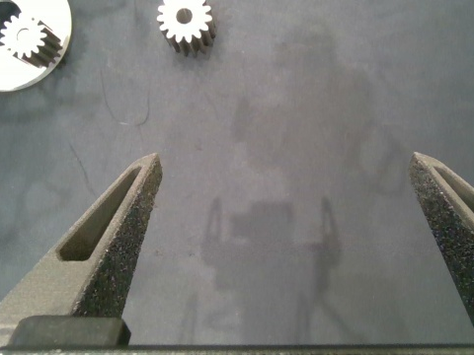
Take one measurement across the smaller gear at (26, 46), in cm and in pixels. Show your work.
Real span ≈ 3.8 cm
Edges: (16, 57), (46, 26)
Span in the image = √((46 − 16)² + (57 − 26)²) = 43 px
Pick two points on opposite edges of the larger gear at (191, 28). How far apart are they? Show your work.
Real span ≈ 5.1 cm
Edges: (160, 28), (215, 28)
Span in the image = 215 − 160 = 55 px
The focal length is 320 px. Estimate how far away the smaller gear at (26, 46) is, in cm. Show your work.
Depth = focal length × real span / span in the image = 320 × 3.8 / 43 = 28.3 cm
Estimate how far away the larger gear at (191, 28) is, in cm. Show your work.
Depth = focal length × real span / span in the image = 320 × 5.1 / 55 = 29.7 cm
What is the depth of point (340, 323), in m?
0.308
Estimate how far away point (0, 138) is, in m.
0.318
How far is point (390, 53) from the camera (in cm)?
32.2
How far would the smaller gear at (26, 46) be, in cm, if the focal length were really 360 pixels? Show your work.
Depth = focal length × real span / span in the image = 360 × 3.8 / 43 = 31.8 cm
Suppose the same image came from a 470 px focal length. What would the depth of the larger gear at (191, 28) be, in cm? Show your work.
Depth = focal length × real span / span in the image = 470 × 5.1 / 55 = 43.6 cm
